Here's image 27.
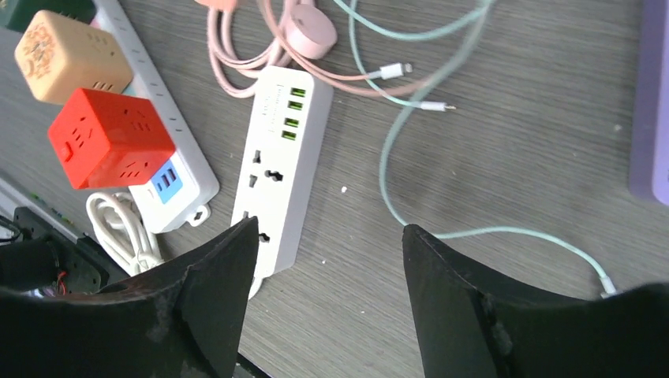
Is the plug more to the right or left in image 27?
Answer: left
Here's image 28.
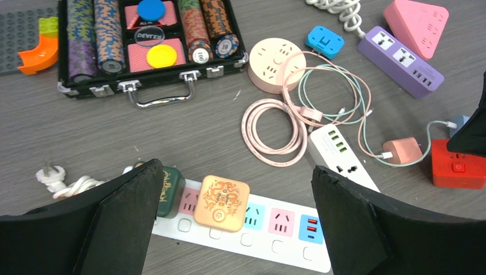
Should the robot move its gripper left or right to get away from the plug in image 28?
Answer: left
